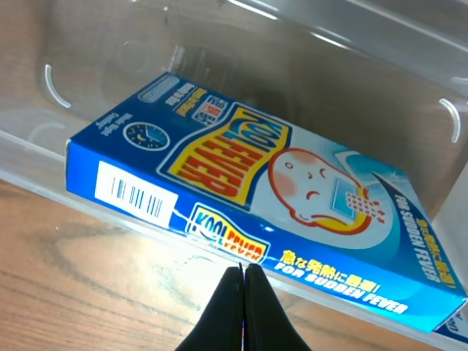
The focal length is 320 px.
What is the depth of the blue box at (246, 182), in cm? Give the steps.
Real span ≈ 16.9 cm
Opposite edges: (94, 122), (450, 264)
Apparent span = √((450 - 94)² + (264 - 122)²) = 383 px
Depth = focal length · real span / apparent span = 320 · 16.9 / 383 = 14.1 cm
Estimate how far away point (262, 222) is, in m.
0.13
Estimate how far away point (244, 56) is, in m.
0.21
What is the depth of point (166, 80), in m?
0.19
